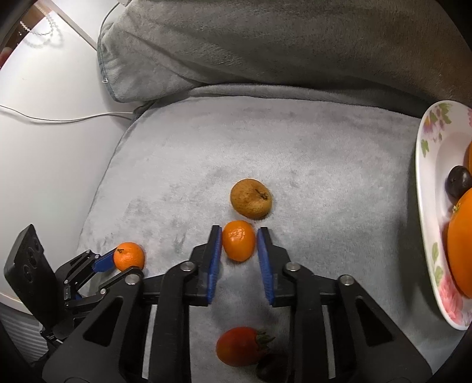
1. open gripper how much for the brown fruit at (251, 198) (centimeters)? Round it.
3cm
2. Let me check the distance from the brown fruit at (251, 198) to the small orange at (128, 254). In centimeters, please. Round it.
14cm
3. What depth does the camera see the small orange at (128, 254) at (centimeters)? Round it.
15cm
